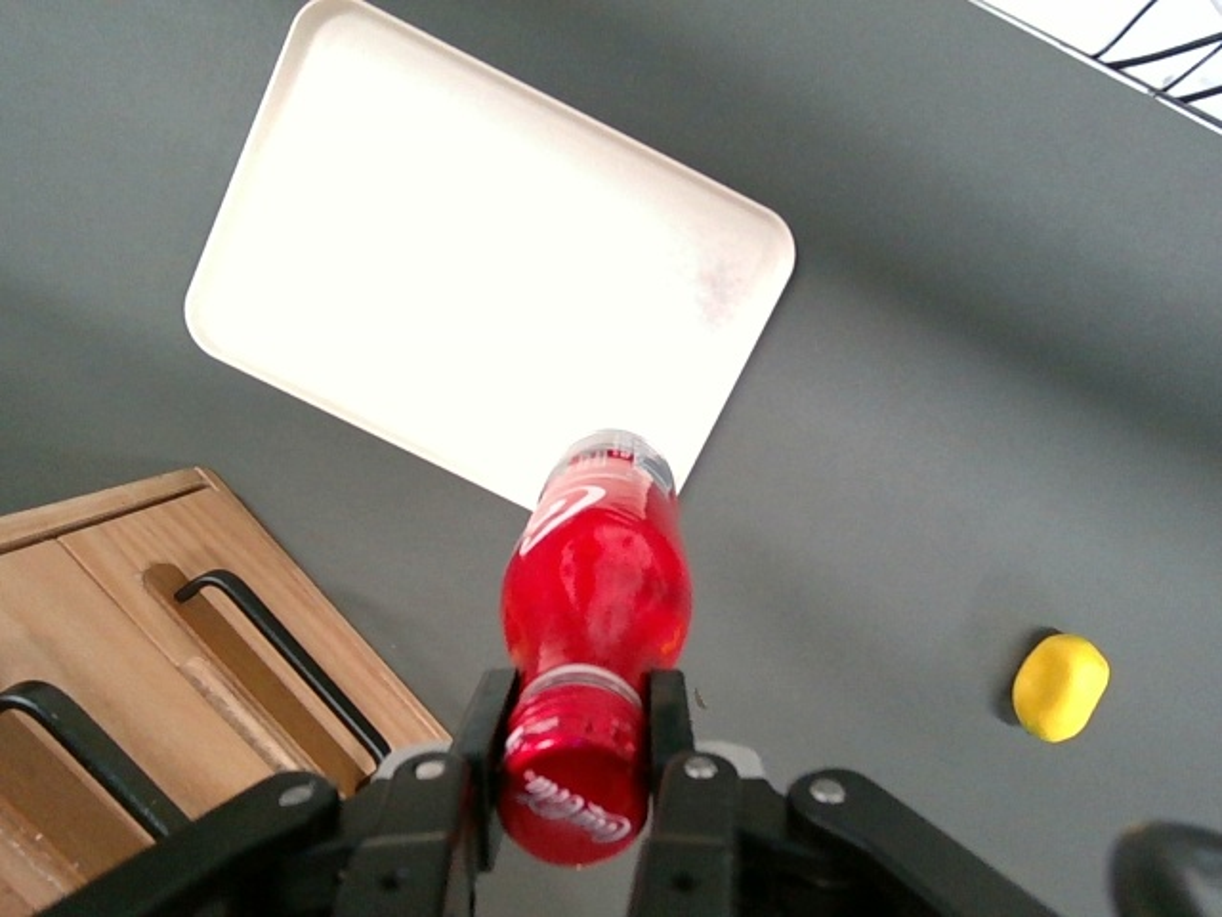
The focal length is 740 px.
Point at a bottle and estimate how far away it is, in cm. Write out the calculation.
Location: (596, 597)
Endpoints: (509, 646), (681, 649)
Apparent size = √((681 − 509)² + (649 − 646)²) = 172 px
Actual size ≈ 3.8 cm
Distance from the camera = focal length × actual size / apparent size = 740 × 3.8 / 172 = 16.3 cm
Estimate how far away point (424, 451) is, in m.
0.55
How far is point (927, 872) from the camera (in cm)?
8.5
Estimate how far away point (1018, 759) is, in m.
0.59
